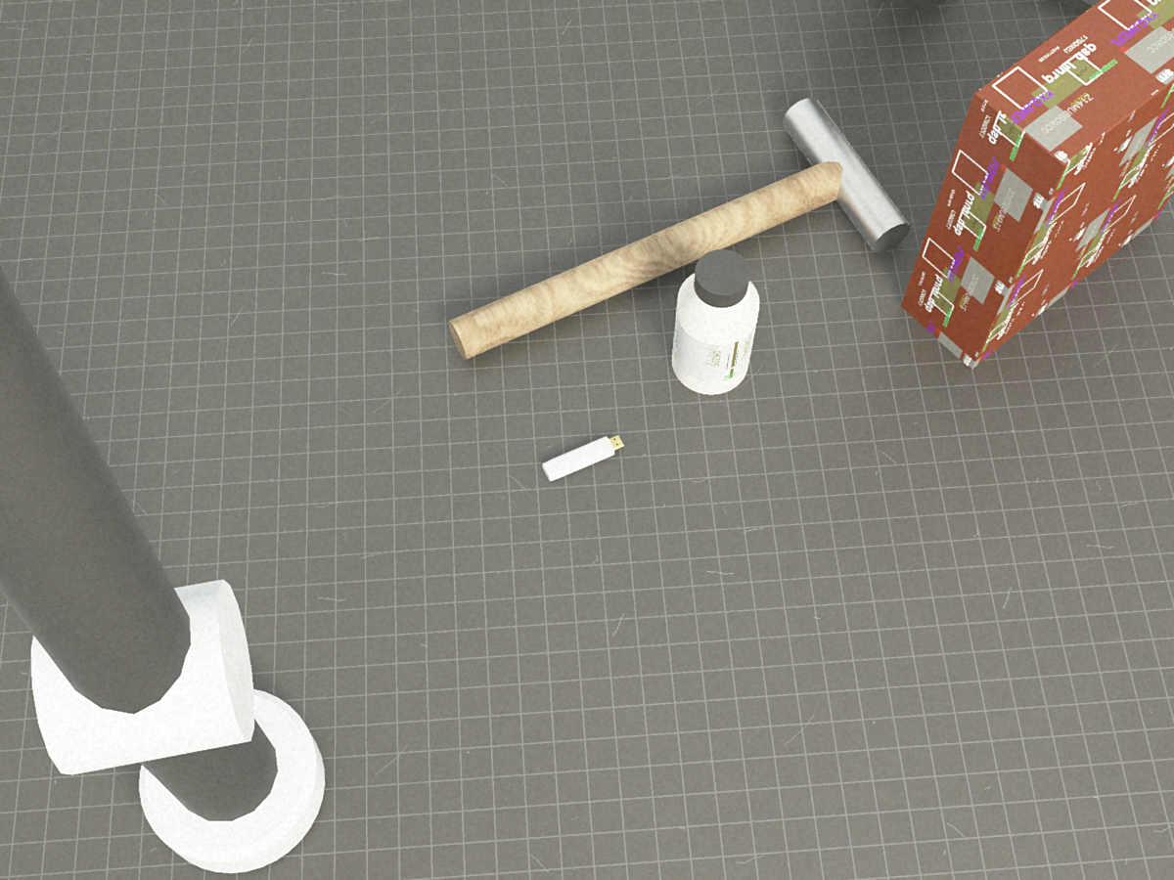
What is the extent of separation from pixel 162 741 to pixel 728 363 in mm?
397

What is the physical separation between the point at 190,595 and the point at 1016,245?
458 millimetres

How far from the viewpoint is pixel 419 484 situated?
0.858 meters

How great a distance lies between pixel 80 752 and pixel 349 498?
0.289 m

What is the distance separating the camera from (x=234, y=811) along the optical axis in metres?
0.724

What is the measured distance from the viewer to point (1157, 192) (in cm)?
89.0

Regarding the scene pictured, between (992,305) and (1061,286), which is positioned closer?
(992,305)

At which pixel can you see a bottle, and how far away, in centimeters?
(715, 324), 82.2 centimeters

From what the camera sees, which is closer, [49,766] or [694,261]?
[49,766]

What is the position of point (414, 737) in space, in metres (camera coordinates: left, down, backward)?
(0.091, 0.158, -0.790)

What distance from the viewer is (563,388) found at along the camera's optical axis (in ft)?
2.910

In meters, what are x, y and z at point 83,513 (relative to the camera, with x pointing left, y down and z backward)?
(0.162, 0.024, -0.480)

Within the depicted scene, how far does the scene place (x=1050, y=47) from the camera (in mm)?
750

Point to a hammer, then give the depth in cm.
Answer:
(702,236), 90.8 cm

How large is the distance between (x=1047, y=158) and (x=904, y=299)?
0.190 metres

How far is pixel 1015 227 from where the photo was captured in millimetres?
776

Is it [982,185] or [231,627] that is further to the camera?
[982,185]

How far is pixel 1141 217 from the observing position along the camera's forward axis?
90.9 centimetres

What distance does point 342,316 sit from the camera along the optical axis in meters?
0.910
